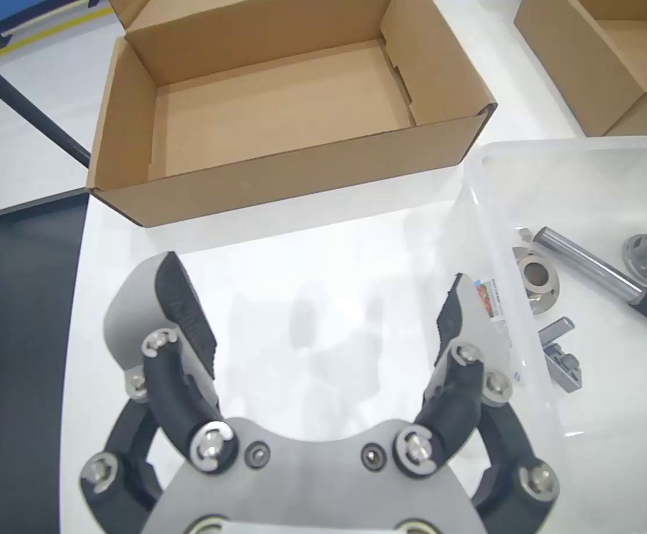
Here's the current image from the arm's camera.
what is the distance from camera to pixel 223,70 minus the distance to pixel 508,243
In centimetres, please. ~16.2 centimetres.
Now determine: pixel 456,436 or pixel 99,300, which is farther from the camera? Pixel 99,300.
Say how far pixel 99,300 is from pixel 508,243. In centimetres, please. ~31.8 centimetres.
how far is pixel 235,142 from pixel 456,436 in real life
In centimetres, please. ~30.2 centimetres.
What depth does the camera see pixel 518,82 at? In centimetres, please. ~30.2 centimetres.
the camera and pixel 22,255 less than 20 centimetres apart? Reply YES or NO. NO.
